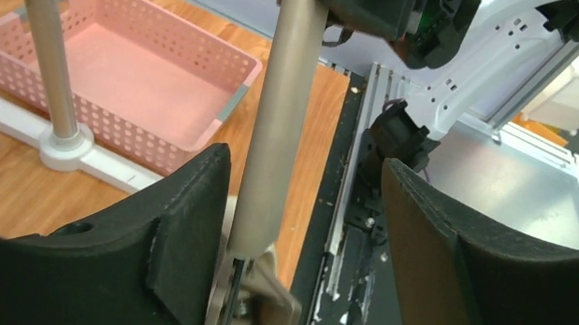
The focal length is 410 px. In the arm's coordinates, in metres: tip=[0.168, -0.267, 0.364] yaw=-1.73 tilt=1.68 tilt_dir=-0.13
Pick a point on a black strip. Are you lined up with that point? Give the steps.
Black strip: pixel (311, 258)
Where the gripper would land, going straight down: below the picture
Gap right in the picture ≈ 0.122 m
Gap up in the picture ≈ 0.151 m
Picture right, in the arm's axes = (cos(yaw), sin(yaw)) = (cos(-1.73), sin(-1.73)) = (-0.159, -0.987)
Picture up, in the arm's axes = (-sin(yaw), cos(yaw)) = (0.987, -0.159)
Move = gap right × picture right + gap up × picture up = 0.122 × (-0.159, -0.987) + 0.151 × (0.987, -0.159) = (0.130, -0.144) m
Target = tip + move = (0.168, -0.267) + (0.130, -0.144) = (0.298, -0.411) m
Distance to move = √(0.130² + (-0.144)²) = 0.194 m
Lined up (within 0.02 m)? 0.194 ≥ 0.02, so no
